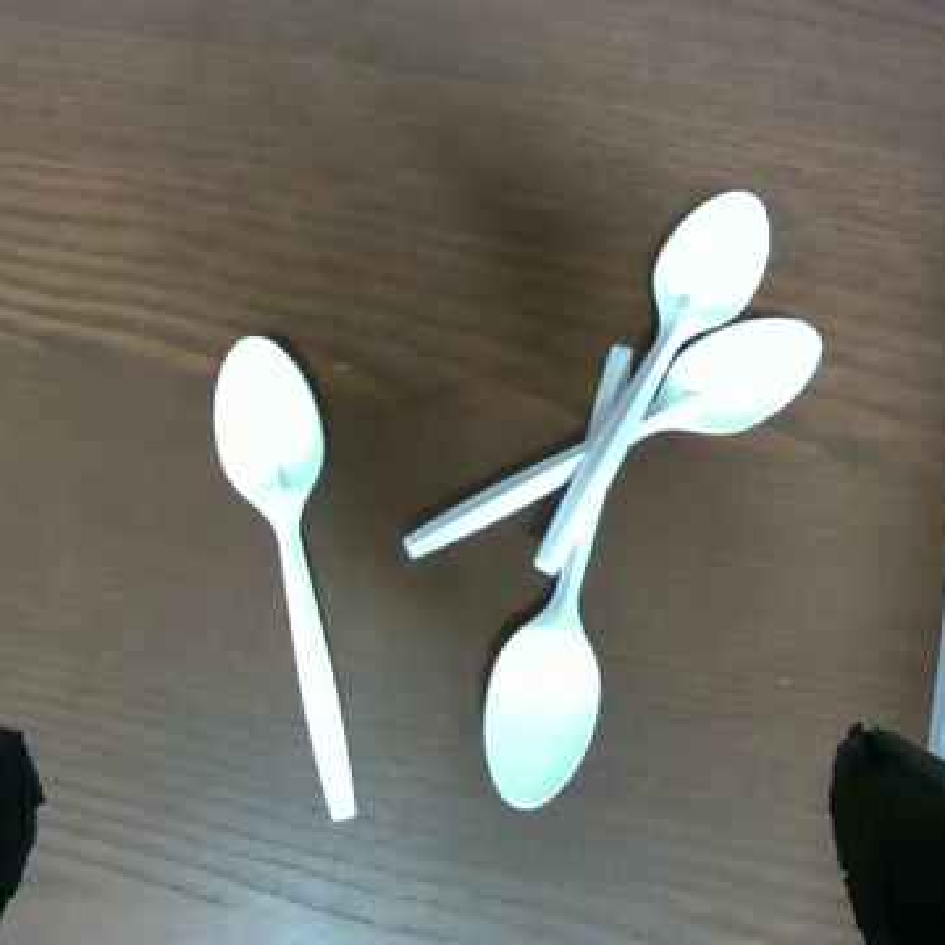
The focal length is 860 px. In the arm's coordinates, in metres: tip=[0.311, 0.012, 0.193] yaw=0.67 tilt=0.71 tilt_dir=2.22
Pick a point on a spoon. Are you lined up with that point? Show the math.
Spoon: at (269, 429)
Where the gripper would land if it went straight down: (404, 724)
Error right in the picture ≈ -0.050 m
Error up in the picture ≈ 0.101 m
Picture right, in the arm's axes = (cos(yaw), sin(yaw)) = (cos(0.67), sin(0.67)) = (0.784, 0.621)
Picture up, in the arm's axes = (-sin(yaw), cos(yaw)) = (-0.621, 0.784)
Move = error right × picture right + error up × picture up = -0.050 × (0.784, 0.621) + 0.101 × (-0.621, 0.784) = (-0.102, 0.048) m
Target = tip + move = (0.311, 0.012) + (-0.102, 0.048) = (0.209, 0.060) m
Length of the move = √((-0.102)² + 0.048²) = 0.113 m
Lined up (within 0.02 m)? 0.113 ≥ 0.02, so no
